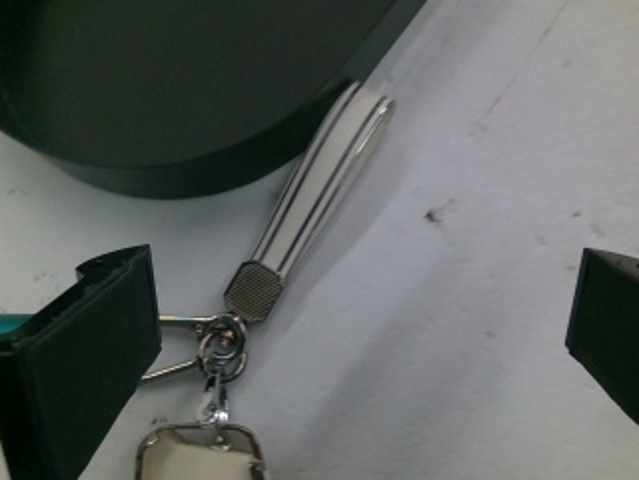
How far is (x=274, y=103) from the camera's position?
16.9 cm

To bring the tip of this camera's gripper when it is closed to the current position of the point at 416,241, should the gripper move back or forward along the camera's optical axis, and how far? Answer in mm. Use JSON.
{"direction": "forward", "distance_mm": 41}

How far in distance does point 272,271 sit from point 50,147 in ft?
0.327

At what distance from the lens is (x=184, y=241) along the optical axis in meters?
0.156

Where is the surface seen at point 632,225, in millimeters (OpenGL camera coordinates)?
(112, 5, -155)

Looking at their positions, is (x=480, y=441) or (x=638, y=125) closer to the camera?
(x=480, y=441)

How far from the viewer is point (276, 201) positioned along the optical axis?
0.159m

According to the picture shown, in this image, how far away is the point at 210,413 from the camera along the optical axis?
13.9 centimetres

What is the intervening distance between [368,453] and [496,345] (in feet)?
0.181

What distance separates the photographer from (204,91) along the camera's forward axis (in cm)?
17.0

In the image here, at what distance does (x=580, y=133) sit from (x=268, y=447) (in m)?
0.160

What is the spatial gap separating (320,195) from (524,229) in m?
0.074

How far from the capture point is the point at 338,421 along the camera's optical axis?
0.140 m

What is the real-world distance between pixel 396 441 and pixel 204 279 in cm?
8.4

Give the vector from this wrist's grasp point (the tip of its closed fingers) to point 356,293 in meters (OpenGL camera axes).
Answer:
(0.003, -0.011, -0.037)

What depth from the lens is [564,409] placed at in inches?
5.50

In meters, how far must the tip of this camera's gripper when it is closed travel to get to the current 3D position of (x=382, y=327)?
0.042

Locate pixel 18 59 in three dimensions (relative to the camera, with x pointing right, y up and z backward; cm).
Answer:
(-12.1, 7.3, -17.3)

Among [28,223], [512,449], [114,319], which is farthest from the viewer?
[28,223]

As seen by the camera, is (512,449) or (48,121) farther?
(48,121)

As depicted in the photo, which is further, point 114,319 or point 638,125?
point 638,125

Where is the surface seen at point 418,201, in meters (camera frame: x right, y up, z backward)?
(0.036, 0.014, -0.158)

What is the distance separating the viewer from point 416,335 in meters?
0.146

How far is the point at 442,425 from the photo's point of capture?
0.457 feet

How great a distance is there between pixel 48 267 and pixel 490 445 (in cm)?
16.2

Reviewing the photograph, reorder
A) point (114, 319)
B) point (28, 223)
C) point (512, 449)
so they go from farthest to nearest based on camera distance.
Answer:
point (28, 223)
point (512, 449)
point (114, 319)

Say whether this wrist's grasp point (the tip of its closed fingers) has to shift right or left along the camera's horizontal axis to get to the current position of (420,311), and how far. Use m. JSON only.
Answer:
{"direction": "right", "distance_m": 0.025}
